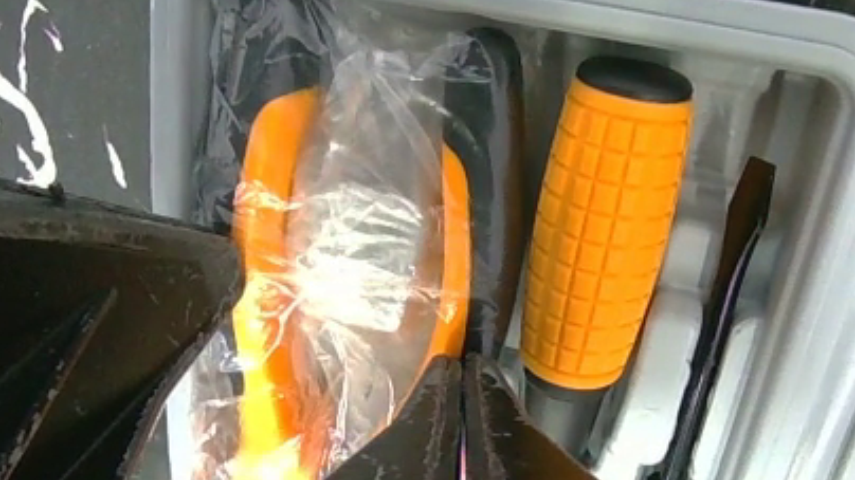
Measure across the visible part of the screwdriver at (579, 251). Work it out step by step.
True size ≈ 2.2 cm
Endpoints: (531, 241), (659, 268)
Size in the image = √((659 - 531)² + (268 - 241)²) = 131 px
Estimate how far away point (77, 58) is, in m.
0.172
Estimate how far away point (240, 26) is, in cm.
13.6
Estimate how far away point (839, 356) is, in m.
0.131
